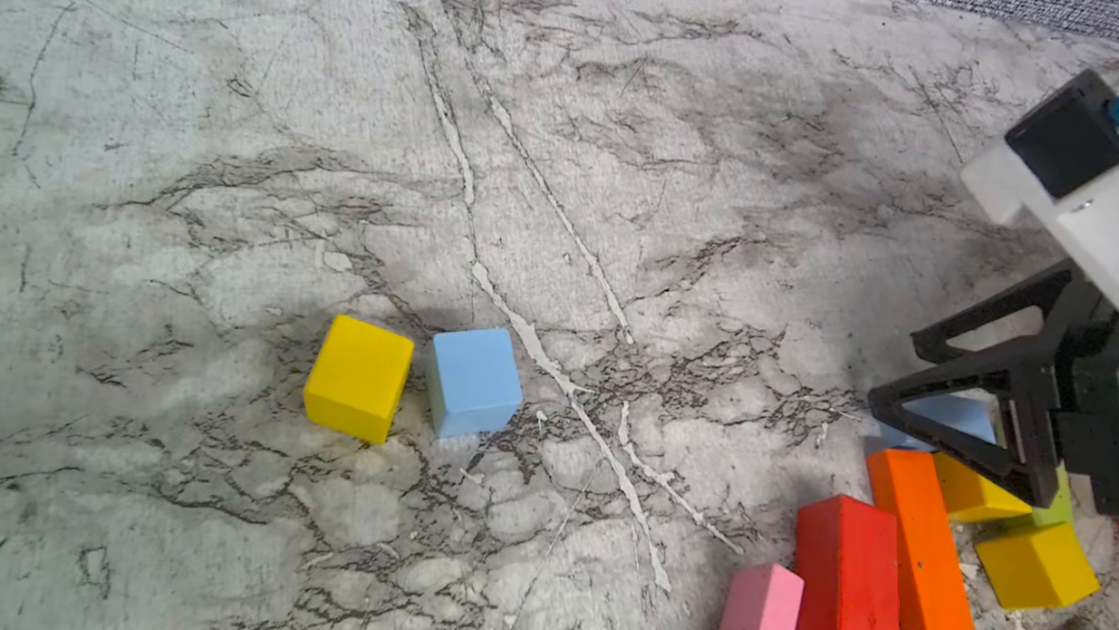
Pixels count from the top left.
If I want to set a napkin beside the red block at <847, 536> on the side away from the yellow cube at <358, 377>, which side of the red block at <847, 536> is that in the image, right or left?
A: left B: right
B: right
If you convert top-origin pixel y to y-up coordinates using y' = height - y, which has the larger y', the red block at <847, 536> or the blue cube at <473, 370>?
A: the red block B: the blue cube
B: the blue cube
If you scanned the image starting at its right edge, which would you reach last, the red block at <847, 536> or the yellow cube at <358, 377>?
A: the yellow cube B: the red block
A: the yellow cube
